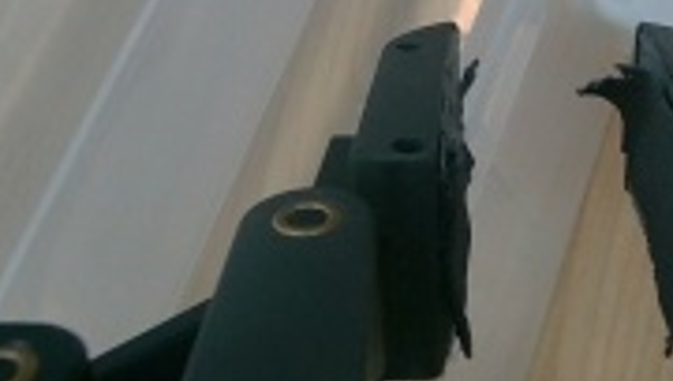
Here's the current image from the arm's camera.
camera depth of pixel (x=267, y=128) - 9.8 in
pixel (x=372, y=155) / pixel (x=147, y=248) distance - 7.0 in
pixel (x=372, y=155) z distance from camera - 3.3 in
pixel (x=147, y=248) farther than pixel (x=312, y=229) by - 6.8 in
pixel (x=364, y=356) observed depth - 2.5 in
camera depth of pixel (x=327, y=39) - 9.9 in
